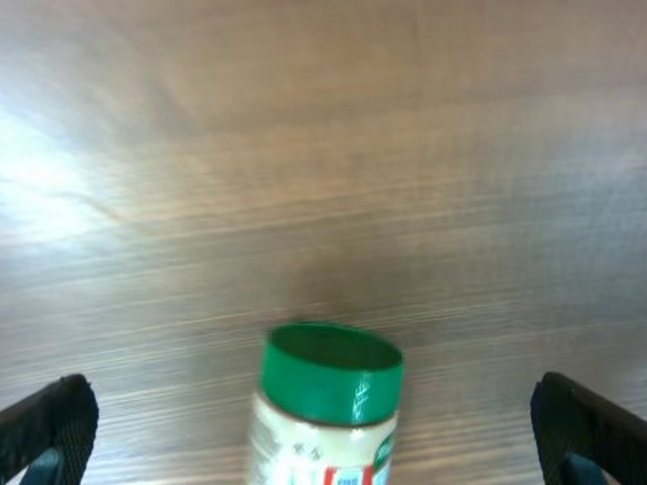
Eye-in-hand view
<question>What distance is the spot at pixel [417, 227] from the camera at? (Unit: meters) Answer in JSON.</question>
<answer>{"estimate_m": 0.235}</answer>
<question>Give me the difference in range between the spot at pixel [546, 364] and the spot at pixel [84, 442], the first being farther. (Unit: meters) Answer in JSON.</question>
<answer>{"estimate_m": 0.161}</answer>
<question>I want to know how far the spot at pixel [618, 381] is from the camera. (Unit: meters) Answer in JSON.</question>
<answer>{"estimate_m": 0.257}</answer>
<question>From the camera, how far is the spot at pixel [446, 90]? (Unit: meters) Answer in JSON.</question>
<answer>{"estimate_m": 0.229}</answer>
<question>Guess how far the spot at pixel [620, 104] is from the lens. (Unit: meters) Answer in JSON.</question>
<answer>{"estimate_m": 0.238}</answer>
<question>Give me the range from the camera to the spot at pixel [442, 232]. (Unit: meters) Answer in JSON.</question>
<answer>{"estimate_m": 0.236}</answer>
